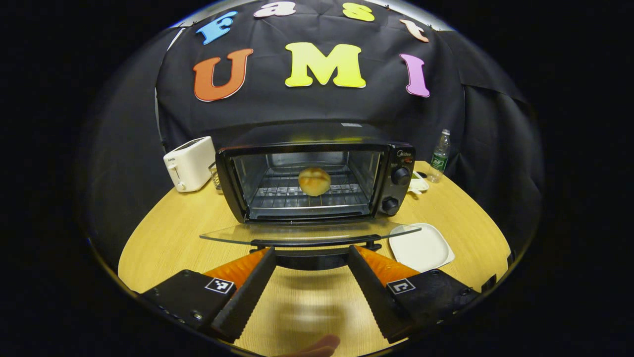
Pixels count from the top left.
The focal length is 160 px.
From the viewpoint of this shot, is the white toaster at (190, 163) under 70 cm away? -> Yes.
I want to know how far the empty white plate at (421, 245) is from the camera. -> Around 23.7 cm.
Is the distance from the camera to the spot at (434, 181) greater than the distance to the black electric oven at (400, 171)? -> Yes.
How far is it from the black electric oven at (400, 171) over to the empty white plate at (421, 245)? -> Around 17.8 cm.
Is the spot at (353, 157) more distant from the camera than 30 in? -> No.
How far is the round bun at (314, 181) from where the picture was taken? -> Around 29.5 cm.
